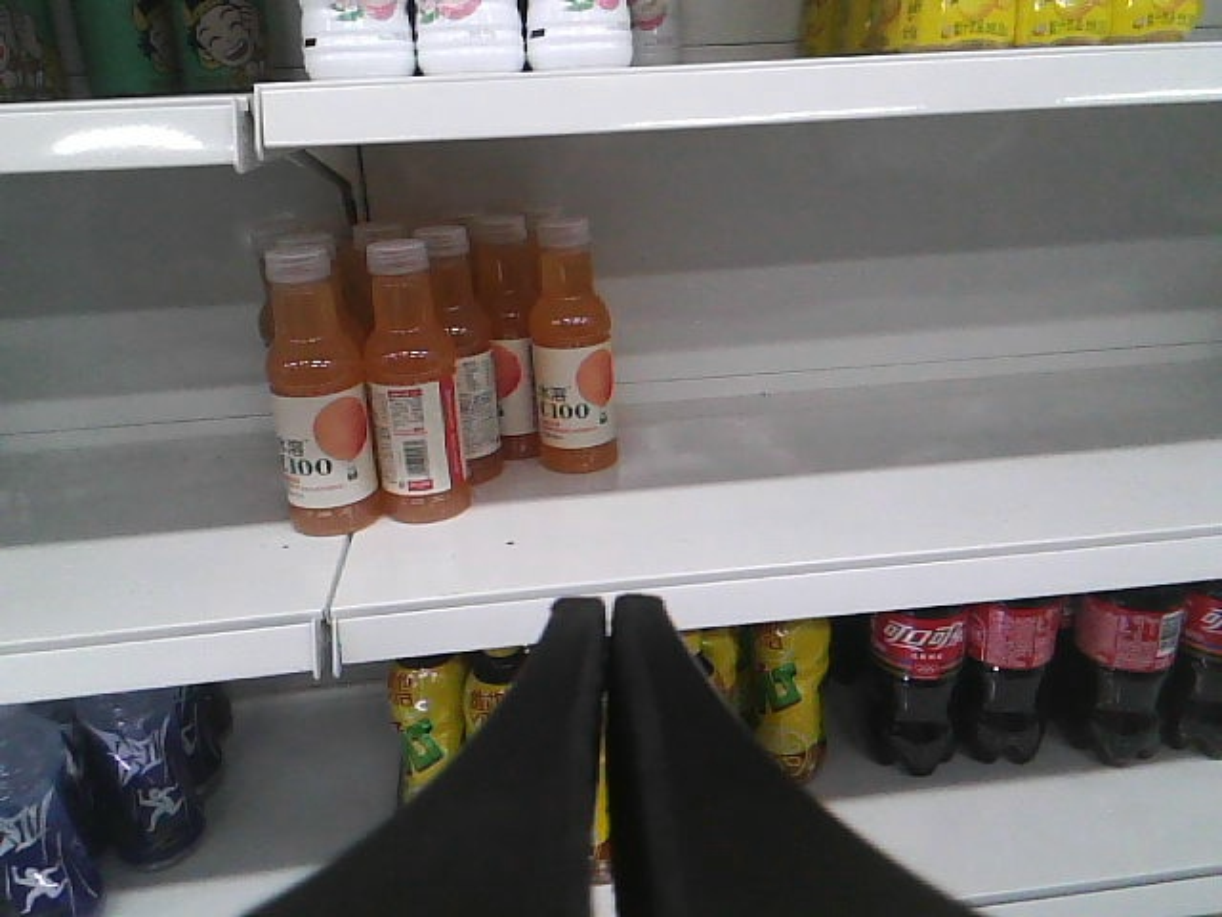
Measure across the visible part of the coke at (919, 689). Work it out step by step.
Physical span ≈ 6.5 cm
Endpoints: (874, 689), (952, 690)
Span in the image = √((952 - 874)² + (690 - 689)²) = 78 px
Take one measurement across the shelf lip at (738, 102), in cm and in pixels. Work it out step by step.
Physical span ≈ 3.0 cm
Endpoints: (737, 64), (740, 125)
Span in the image = √((740 - 737)² + (125 - 64)²) = 61 px
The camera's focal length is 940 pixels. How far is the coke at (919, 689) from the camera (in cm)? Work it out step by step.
Distance = focal length · physical span / span in the image = 940 · 6.5 / 78 = 78.3 cm
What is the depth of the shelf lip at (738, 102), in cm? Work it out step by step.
Distance = focal length · physical span / span in the image = 940 · 3.0 / 61 = 46.2 cm
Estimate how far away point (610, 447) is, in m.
0.768
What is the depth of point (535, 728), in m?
0.084
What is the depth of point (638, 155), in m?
0.845
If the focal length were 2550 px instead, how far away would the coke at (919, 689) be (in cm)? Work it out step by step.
Distance = focal length · physical span / span in the image = 2550 · 6.5 / 78 = 212.5 cm
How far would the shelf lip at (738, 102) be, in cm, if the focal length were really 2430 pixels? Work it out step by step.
Distance = focal length · physical span / span in the image = 2430 · 3.0 / 61 = 119.5 cm
